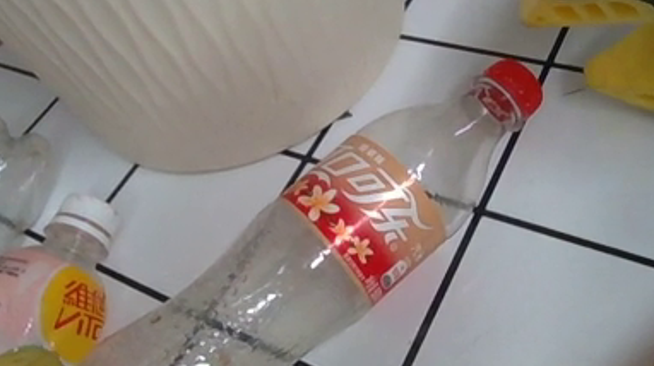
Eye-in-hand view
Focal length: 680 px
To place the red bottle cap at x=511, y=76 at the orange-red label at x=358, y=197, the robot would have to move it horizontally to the left in the image.
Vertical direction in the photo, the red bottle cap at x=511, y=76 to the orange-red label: down.
